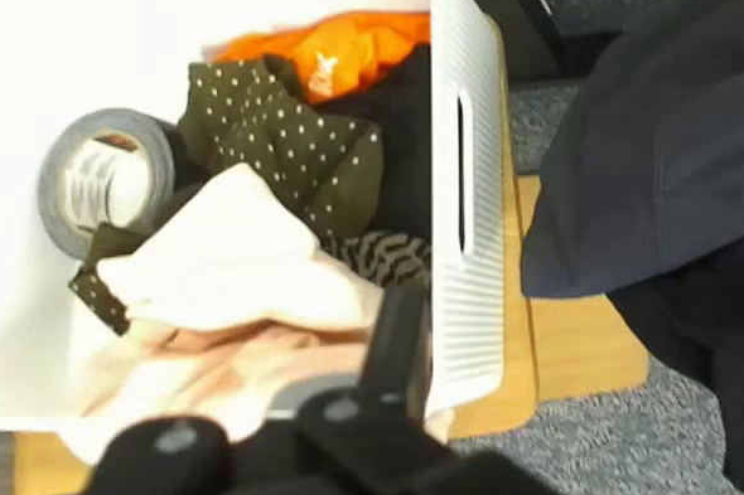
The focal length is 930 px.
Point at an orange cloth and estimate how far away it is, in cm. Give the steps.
Position in the image: (339, 51)
Edge pixels: (317, 24), (334, 95)
Size in the image = sqrt((334 - 317)^2 + (95 - 24)^2) = 73 px
True size: about 5.1 cm
Depth = focal length * true size / size in the image = 930 * 5.1 / 73 = 65.0 cm
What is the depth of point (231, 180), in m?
0.573
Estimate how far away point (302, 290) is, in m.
0.571
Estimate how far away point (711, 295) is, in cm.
43.1
